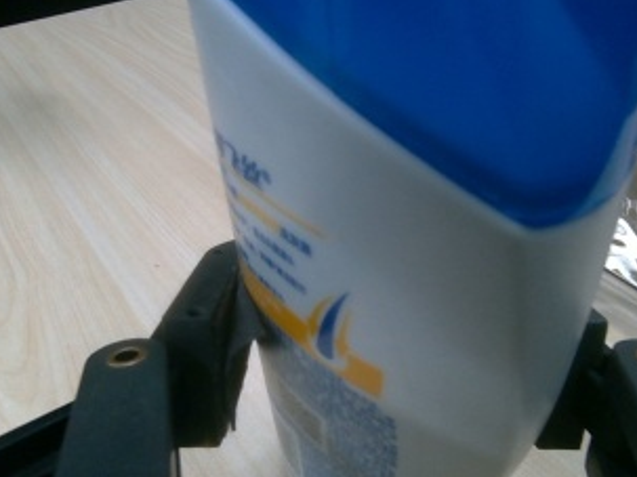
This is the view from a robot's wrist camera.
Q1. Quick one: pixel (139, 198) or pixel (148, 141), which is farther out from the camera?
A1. The farther one is pixel (148, 141).

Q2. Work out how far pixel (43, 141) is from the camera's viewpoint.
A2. About 0.304m.

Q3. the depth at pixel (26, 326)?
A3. Pixel (26, 326) sits about 0.193m away.

